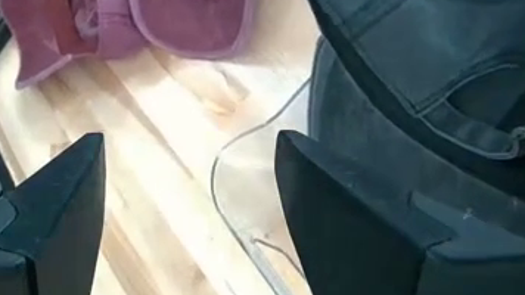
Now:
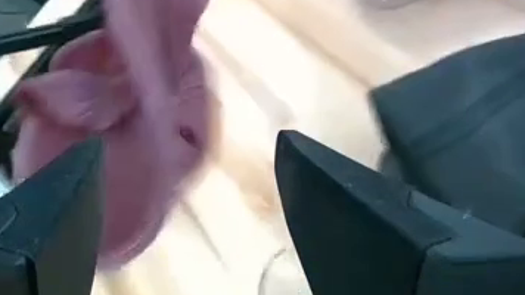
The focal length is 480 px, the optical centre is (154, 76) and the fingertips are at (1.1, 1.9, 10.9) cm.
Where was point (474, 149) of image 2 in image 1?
[401, 20]
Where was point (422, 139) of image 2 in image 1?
[352, 17]
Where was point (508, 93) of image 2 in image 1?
out of view
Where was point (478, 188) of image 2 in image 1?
[407, 56]
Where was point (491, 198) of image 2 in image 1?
[420, 67]
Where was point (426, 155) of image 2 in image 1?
[358, 32]
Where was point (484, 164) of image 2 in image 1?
[412, 33]
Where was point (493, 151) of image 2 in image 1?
[419, 21]
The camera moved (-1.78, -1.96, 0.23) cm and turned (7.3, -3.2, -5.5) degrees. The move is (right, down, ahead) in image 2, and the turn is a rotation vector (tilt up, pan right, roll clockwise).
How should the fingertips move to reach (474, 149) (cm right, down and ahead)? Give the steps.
Same point in image 1: (401, 20)
Lens distortion: small
Corrected for the turn = (401, 20) rotated by (-7.3, 3.2, 5.5) degrees = (436, 106)
Parallax in y = 106 - 149 = -43 px
Pixels from centre = 106 - 76 = 30 px
Depth = (focal length × move down - pixels from centre × move ahead) / parallax = (480 × (-1.96) - 30 × 0.23) / (-43) = (-940.8 - 6.9) / (-43) = -947.7 / (-43) = 22.0 cm
Right of the camera = (x - centre x) × depth / focal length = (474 - 154) × 22.0 / 480 = 14.7 cm
Down from the camera = (y - centre y) × depth / focal length = (149 - 76) × 22.0 / 480 = 3.3 cm
Offset = (right, down, depth) - fingertips = (14.7, 3.3, 22.0) - (1.1, 1.9, 10.9) = (13.6, 1.4, 11.1) cm
Would closing now pinch that exact spot? no
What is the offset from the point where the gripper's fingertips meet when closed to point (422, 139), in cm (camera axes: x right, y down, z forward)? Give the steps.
Same point in image 1: (352, 17)
Lens distortion: small
Corrected for the turn = (352, 17) rotated by (-7.3, 3.2, 5.5) degrees = (385, 99)
Parallax in y = 99 - 139 = -40 px
Pixels from centre = 99 - 76 = 23 px
Depth = (focal length × move down - pixels from centre × move ahead) / parallax = (480 × (-1.96) - 23 × 0.23) / (-40) = (-940.8 - 5.29) / (-40) = -946.09 / (-40) = 23.7 cm
Right of the camera = (x - centre x) × depth / focal length = (422 - 154) × 23.7 / 480 = 13.2 cm
Down from the camera = (y - centre y) × depth / focal length = (139 - 76) × 23.7 / 480 = 3.1 cm
Offset = (right, down, depth) - fingertips = (13.2, 3.1, 23.7) - (1.1, 1.9, 10.9) = (12.1, 1.2, 12.8) cm
Would closing now pinch that exact spot? no
